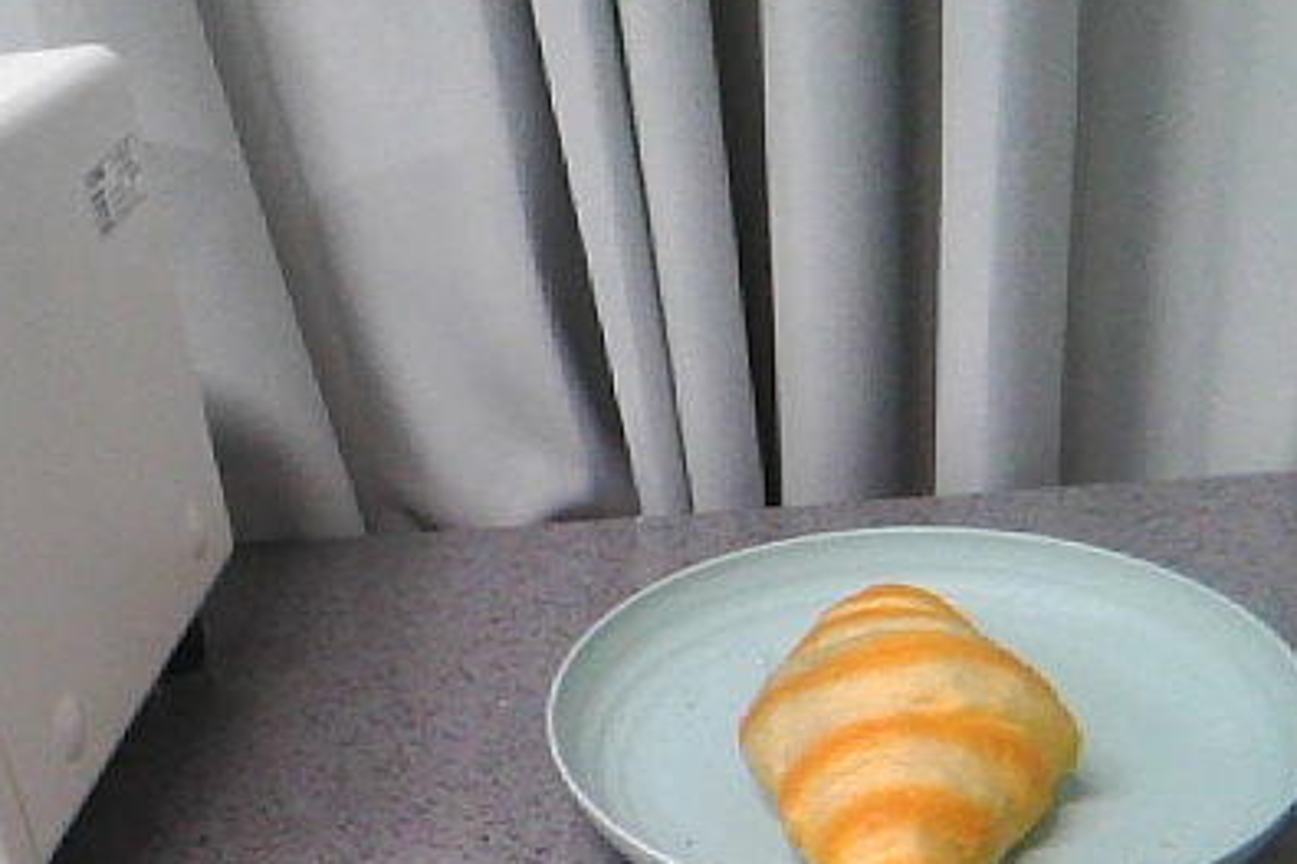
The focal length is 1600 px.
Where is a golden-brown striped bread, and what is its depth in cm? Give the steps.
Location: (911, 747)
Edge pixels: (806, 852), (998, 644)
Span in pixels = sqrt((998 - 806)^2 + (852 - 644)^2) = 283 px
Physical span: about 7.6 cm
Depth = focal length * physical span / span in pixels = 1600 * 7.6 / 283 = 43.0 cm
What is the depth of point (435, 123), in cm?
59.1
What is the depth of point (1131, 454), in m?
0.615
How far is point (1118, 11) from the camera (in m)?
0.537
